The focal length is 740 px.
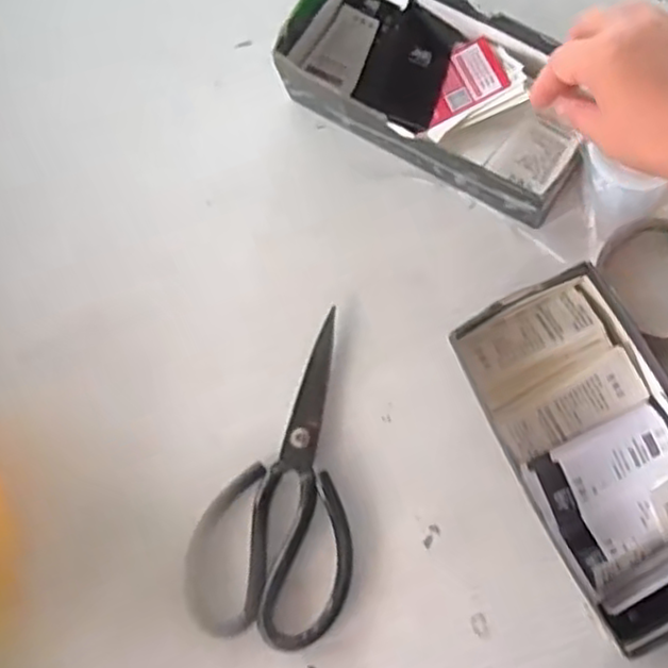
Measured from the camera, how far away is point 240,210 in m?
0.572

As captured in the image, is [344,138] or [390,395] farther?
[344,138]

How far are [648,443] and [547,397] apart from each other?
69 mm

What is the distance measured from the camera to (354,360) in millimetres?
509

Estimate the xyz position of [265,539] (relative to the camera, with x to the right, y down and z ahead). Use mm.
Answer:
(-41, 131, 490)

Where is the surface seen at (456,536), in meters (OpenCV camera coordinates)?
(0.081, 0.131, 0.477)

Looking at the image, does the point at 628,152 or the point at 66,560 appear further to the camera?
the point at 66,560

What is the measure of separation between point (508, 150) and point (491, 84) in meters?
0.054

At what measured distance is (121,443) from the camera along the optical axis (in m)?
0.523

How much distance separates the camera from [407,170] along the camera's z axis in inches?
20.97

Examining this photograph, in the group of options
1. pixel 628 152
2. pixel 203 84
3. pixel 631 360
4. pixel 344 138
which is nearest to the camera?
pixel 628 152

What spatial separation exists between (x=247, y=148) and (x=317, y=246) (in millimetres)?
113

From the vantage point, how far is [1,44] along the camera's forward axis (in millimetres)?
669

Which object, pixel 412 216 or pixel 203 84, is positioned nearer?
pixel 412 216

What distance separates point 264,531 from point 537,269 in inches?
9.90

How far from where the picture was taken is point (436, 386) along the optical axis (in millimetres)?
496

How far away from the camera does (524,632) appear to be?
0.457 metres

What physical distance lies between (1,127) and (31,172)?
0.051 m

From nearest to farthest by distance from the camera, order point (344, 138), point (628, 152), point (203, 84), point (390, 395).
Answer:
point (628, 152) < point (390, 395) < point (344, 138) < point (203, 84)

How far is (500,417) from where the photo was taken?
0.449 m

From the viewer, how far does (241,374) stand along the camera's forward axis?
0.525m

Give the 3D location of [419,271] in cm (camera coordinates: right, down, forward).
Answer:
(6.1, -4.3, 50.7)

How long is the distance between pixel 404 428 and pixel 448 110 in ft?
0.742
